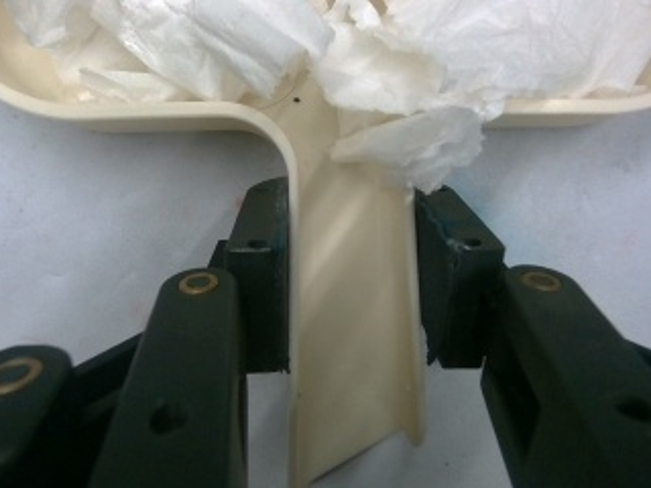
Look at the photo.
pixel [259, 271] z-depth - 73 mm
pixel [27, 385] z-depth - 52 mm
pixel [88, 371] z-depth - 62 mm
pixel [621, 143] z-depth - 110 mm
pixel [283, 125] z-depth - 94 mm
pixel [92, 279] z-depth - 106 mm
